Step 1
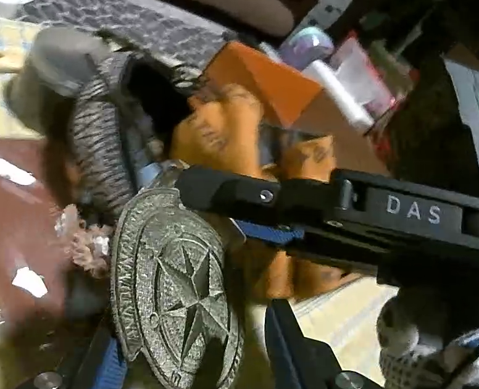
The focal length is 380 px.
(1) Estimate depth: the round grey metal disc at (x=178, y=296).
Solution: The depth is 11.5 cm.
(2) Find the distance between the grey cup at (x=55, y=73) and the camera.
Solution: It's 23.6 cm away.
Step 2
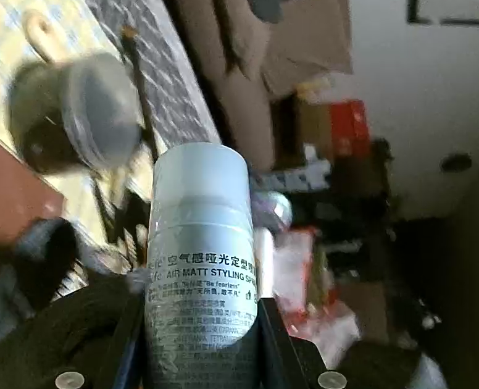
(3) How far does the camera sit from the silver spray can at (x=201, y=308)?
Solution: I'd estimate 9.9 cm.
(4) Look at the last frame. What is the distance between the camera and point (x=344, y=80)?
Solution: 229.0 cm.
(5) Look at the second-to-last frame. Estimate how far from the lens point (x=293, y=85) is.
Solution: That's 55.9 cm.
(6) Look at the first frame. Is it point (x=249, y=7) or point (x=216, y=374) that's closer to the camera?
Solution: That's point (x=216, y=374).
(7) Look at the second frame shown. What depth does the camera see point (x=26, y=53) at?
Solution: Maybe 22.5 cm.
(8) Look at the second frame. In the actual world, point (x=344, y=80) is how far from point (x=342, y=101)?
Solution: Roughly 20.3 cm in a straight line.
